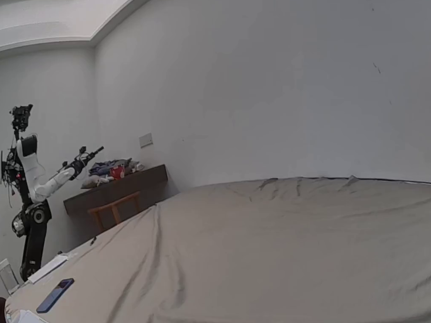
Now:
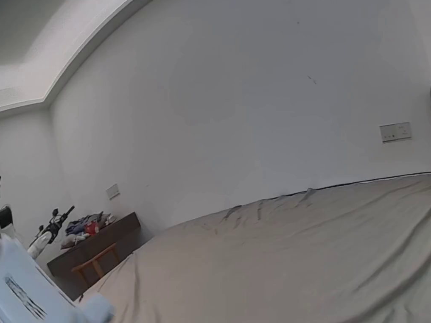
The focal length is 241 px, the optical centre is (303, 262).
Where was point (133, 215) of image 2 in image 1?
[162, 167]
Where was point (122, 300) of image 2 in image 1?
[140, 250]
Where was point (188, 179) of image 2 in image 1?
[228, 142]
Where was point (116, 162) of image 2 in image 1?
[155, 111]
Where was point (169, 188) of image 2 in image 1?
[206, 147]
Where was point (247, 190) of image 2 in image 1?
[287, 165]
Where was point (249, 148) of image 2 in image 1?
[298, 122]
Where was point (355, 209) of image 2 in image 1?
[403, 207]
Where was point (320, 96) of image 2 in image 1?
[382, 87]
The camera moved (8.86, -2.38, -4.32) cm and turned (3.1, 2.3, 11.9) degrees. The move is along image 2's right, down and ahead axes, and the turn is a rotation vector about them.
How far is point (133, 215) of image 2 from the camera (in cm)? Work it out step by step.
In image 1: (162, 167)
Lens distortion: too large to triangulate
Depth by eye ≈ 166.2 cm
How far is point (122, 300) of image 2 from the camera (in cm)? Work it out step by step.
In image 1: (140, 250)
Lens distortion: too large to triangulate
Depth by eye ≈ 71.1 cm
